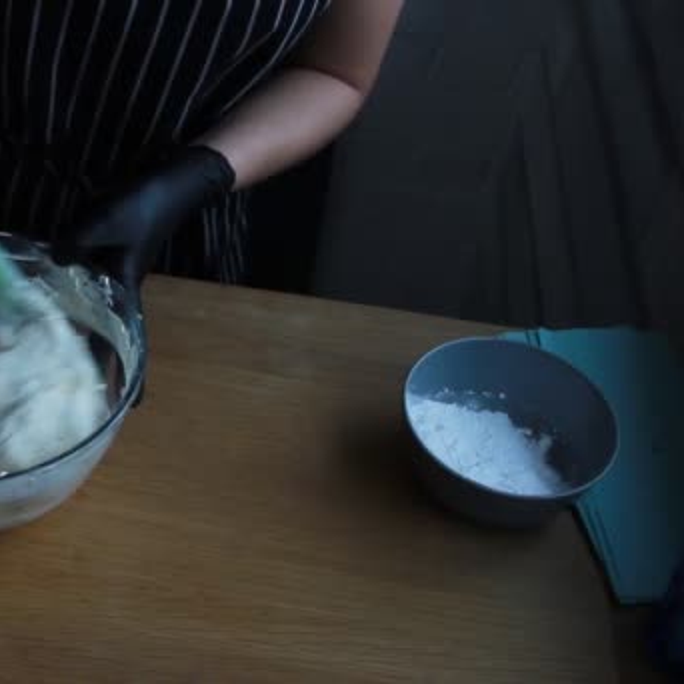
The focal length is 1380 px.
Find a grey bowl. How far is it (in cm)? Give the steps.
Position in the image: (527, 407)
Edges: (415, 365), (603, 475)
Span in the image = √((603 - 415)² + (475 - 365)²) = 218 px
True span ≈ 15.1 cm
Distance from the camera = focal length · true span / span in the image = 1380 · 15.1 / 218 = 95.6 cm
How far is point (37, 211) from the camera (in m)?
1.22
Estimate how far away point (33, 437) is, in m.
0.87
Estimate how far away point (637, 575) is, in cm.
89.9
